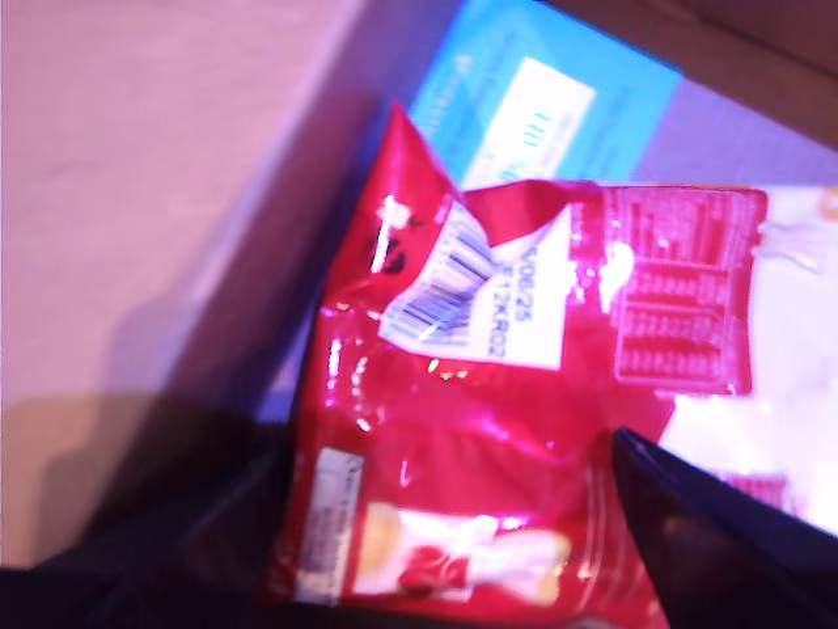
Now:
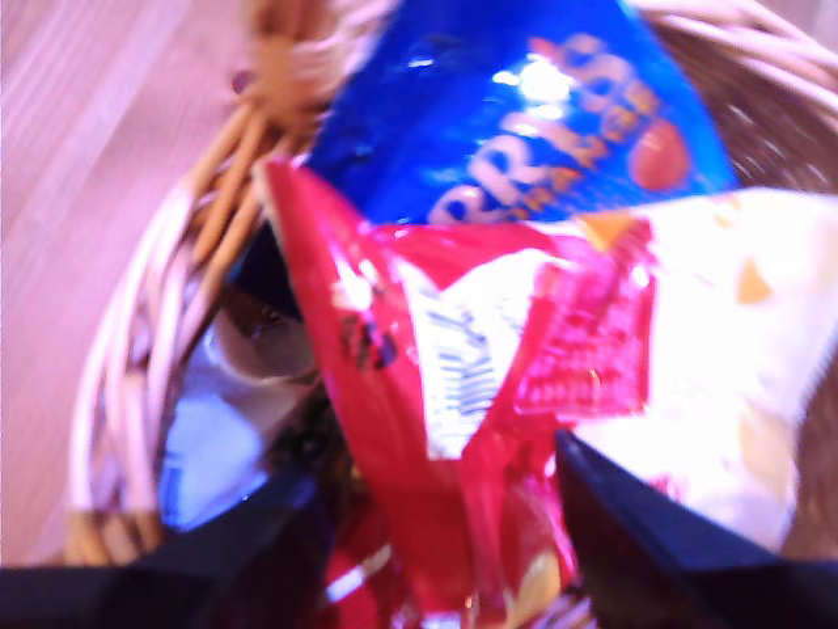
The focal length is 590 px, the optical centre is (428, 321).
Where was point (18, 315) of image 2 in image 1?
out of view
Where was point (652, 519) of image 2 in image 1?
on the gripper
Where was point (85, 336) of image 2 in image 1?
out of view
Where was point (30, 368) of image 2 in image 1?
out of view
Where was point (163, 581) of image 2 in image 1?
on the gripper
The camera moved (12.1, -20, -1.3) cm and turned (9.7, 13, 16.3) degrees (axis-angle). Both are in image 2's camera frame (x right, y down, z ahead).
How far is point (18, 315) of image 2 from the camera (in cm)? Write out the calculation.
Same point in image 1: out of view, so can't triangulate
Depth ≈ 22.4 cm
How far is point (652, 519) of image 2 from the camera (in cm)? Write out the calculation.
Same point in image 1: it moves with the camera, so can't triangulate
Depth ≈ 9.1 cm
